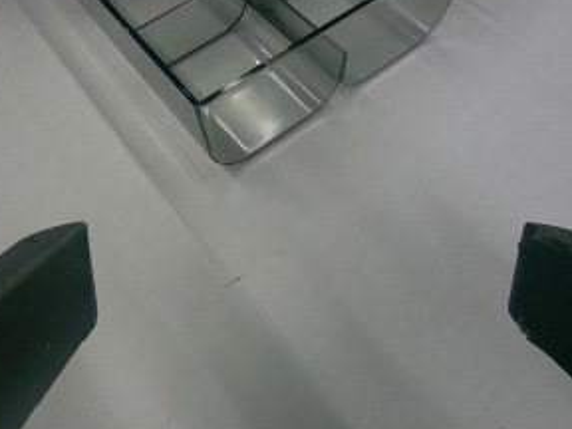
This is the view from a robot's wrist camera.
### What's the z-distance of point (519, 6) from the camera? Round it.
20 cm

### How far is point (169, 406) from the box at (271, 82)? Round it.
11 cm

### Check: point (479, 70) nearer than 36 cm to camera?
yep

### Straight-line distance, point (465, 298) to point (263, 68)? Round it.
10 cm

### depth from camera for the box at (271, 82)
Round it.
15 cm

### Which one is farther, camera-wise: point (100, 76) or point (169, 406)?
point (100, 76)

